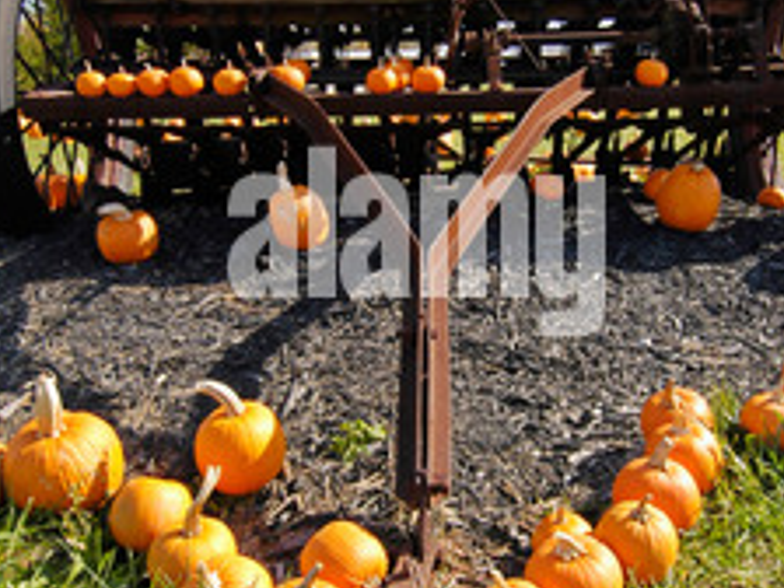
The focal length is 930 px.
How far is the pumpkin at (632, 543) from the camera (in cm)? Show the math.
Edge pixels: (613, 504), (667, 579)
Actual size: about 24.5 cm
Size in pixels = sqrt((667 - 613)^2 + (579 - 504)^2) = 92 px
Distance = focal length * actual size / size in pixels = 930 * 24.5 / 92 = 247.7 cm
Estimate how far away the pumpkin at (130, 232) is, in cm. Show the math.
Edge pixels: (94, 236), (159, 236)
Actual size: about 30.5 cm
Size in pixels = 159 - 94 = 65 px
Distance = focal length * actual size / size in pixels = 930 * 30.5 / 65 = 436.4 cm
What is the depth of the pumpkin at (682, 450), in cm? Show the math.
Edge pixels: (656, 428), (720, 477)
Actual size: about 24.8 cm
Size in pixels = sqrt((720 - 656)^2 + (477 - 428)^2) = 81 px
Distance = focal length * actual size / size in pixels = 930 * 24.8 / 81 = 284.7 cm
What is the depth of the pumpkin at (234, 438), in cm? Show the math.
Edge pixels: (224, 383), (224, 495)
Actual size: about 33.7 cm
Size in pixels = 495 - 383 = 112 px
Distance = focal length * actual size / size in pixels = 930 * 33.7 / 112 = 279.8 cm
